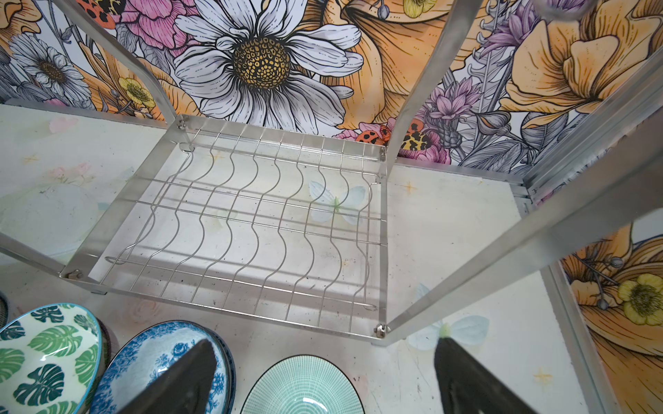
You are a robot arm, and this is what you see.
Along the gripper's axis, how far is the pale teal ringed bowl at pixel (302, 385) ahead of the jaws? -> Approximately 8 cm
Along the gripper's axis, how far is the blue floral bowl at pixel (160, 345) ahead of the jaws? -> Approximately 10 cm
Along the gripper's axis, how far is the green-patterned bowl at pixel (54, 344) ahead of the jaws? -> Approximately 11 cm
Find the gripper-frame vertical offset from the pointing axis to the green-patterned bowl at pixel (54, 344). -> Down: 14 cm
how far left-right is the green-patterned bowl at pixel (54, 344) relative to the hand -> Left: 29 cm
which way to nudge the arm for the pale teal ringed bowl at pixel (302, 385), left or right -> Left
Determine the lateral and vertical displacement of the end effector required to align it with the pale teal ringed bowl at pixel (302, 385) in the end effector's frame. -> Left: 2 cm / down: 16 cm
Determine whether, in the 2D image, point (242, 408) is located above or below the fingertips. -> Below
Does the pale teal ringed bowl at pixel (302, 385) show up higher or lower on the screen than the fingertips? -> Lower
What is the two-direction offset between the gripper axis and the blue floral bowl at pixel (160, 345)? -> Left: 17 cm / down: 13 cm
